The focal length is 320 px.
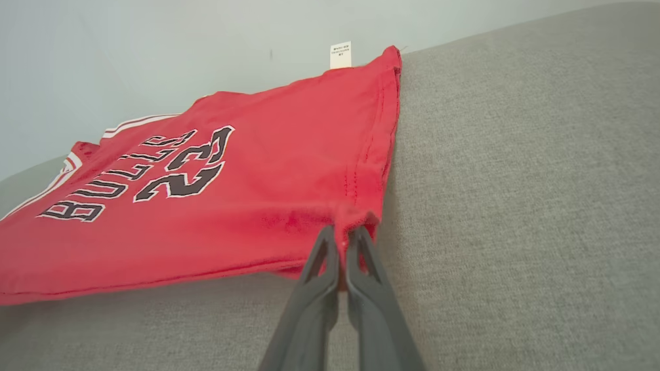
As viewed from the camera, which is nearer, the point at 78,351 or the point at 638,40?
the point at 78,351

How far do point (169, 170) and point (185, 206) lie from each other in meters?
0.085

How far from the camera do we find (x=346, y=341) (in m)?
0.141

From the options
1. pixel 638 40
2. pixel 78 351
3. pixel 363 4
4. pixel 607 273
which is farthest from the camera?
pixel 363 4

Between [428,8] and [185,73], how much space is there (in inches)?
16.00

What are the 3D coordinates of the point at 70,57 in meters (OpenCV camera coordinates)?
(-0.443, -0.218, 0.593)

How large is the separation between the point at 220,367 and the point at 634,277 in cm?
19.9

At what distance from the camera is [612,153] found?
17.1 cm

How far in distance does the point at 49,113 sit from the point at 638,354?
0.894m

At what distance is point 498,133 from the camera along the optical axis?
0.211m

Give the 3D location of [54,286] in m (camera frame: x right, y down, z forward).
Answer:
(-0.181, 0.066, 0.211)

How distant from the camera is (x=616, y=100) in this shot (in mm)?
202

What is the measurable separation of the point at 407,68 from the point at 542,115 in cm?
15.7

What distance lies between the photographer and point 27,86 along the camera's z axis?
2.090ft

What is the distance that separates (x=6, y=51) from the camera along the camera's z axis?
59.9 cm

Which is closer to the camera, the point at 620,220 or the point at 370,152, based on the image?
the point at 620,220

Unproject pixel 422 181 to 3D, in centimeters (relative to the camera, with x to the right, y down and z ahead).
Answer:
(5.8, -0.3, 20.0)

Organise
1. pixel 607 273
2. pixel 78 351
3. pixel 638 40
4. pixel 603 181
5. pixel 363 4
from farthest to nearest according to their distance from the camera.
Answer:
pixel 363 4, pixel 638 40, pixel 78 351, pixel 603 181, pixel 607 273

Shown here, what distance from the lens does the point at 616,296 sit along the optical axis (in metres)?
0.119

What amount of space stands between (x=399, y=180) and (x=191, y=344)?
0.156 meters

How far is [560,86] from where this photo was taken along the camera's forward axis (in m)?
0.230

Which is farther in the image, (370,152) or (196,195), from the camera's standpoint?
(196,195)

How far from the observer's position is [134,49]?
1.879 feet
